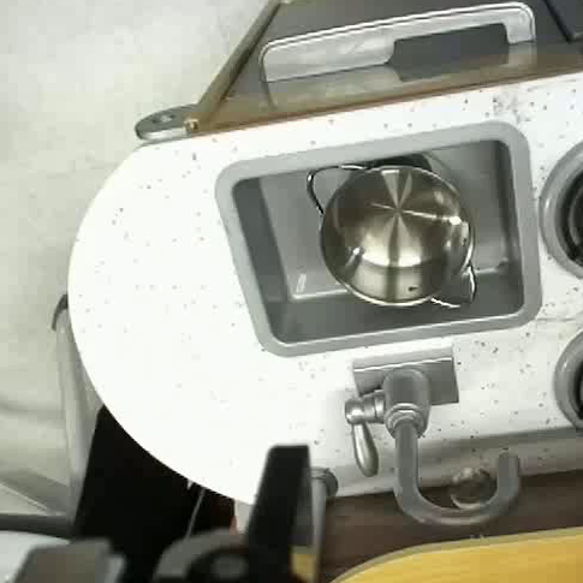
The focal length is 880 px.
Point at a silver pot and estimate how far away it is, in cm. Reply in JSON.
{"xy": [394, 241], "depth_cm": 75.2}
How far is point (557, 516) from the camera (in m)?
0.82
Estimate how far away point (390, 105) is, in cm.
67.7
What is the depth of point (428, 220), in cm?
74.0
